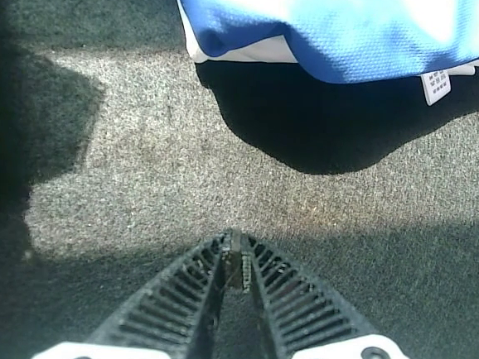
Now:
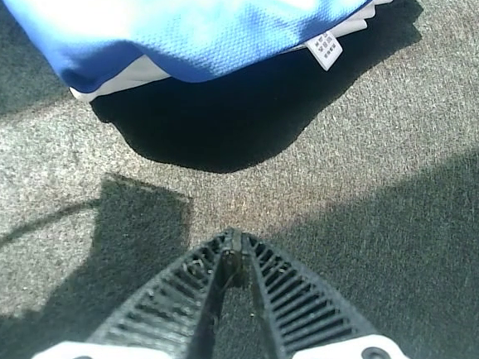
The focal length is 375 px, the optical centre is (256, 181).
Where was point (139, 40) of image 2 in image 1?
[298, 26]
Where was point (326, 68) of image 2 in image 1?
[429, 102]
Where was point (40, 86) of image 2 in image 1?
[152, 31]
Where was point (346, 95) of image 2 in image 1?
[436, 134]
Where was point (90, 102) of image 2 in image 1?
[197, 63]
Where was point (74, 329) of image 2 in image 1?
[127, 279]
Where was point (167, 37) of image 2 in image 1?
[321, 31]
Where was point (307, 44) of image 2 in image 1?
[423, 75]
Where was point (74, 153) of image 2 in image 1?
[169, 108]
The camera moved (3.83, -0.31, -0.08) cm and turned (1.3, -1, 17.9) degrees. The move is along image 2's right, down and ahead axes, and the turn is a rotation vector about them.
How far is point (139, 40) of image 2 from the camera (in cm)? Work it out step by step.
In image 1: (298, 26)
Lens distortion: small
Corrected for the turn = (298, 26) rotated by (-1.3, 1, -17.9) degrees = (256, 29)
Disparity in x = 256 − 139 = 117 px
Pixels from centre = 256 − 256 = 0 px
Depth = (focal length × move right − pixels from centre × move ahead) ÷ disparity = (375 × 3.83 − 0 × (-0.08)) ÷ 117 = (1436.25 − 0) ÷ 117 = 1436.25 ÷ 117 = 12.3 cm
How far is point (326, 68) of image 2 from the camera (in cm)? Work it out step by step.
In image 1: (429, 102)
Lens distortion: small
Corrected for the turn = (429, 102) rotated by (-1.3, 1, -17.9) degrees = (404, 60)
Disparity in x = 404 − 326 = 78 px
Pixels from centre = 404 − 256 = 148 px
Depth = (focal length × move right − pixels from centre × move ahead) ÷ disparity = (375 × 3.83 − 148 × (-0.08)) ÷ 78 = (1436.25 − (-11.84)) ÷ 78 = 1448.09 ÷ 78 = 18.6 cm
